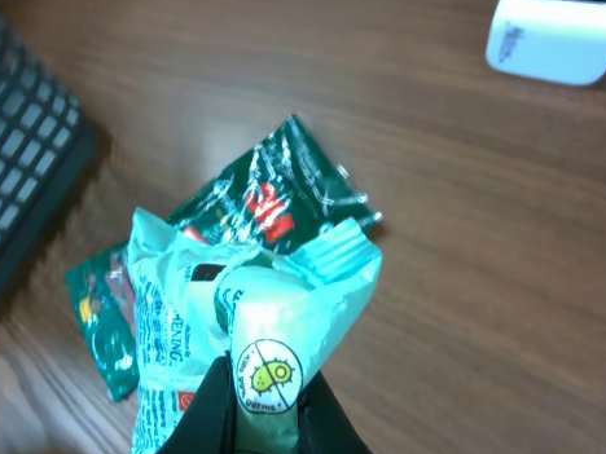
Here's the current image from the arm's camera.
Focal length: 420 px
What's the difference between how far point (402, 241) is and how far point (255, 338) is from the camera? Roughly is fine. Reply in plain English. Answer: Point (402, 241) is farther by 283 millimeters.
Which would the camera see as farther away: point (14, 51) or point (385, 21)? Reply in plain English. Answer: It would be point (385, 21).
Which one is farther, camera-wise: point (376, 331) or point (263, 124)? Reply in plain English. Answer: That's point (263, 124).
